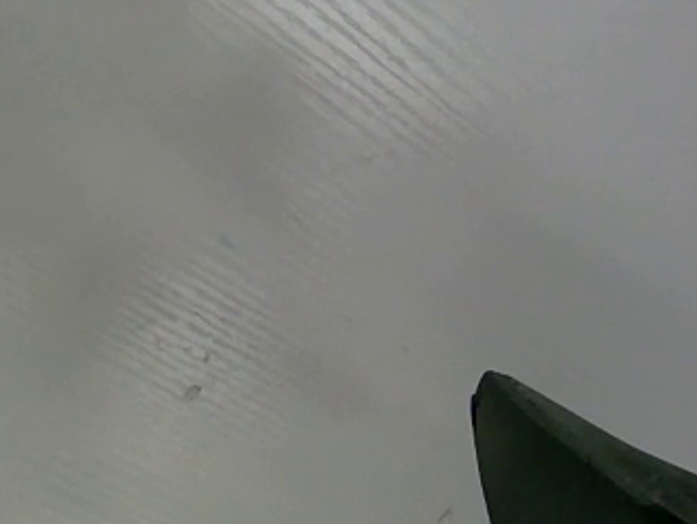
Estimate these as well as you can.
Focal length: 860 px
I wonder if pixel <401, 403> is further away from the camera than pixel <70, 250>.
yes
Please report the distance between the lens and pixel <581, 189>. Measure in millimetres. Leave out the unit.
242
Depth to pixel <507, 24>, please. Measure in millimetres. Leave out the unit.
224
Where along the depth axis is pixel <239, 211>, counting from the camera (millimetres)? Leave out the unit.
226
